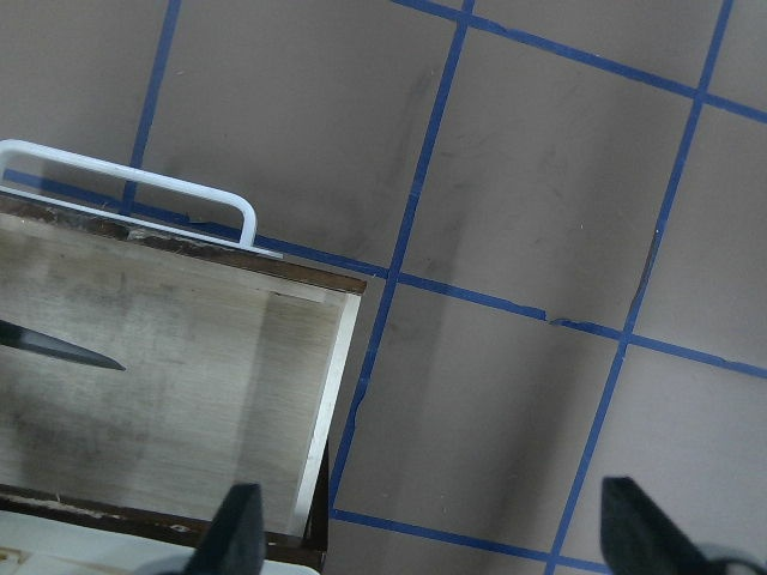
1. right of the claw: the scissors near x=14, y=336?
[1] No [2] Yes
1
2. Determine if the end effector, advanced 0.09 meters along its pointing direction, would still be short of the scissors near x=14, y=336.
[1] Yes [2] No
1
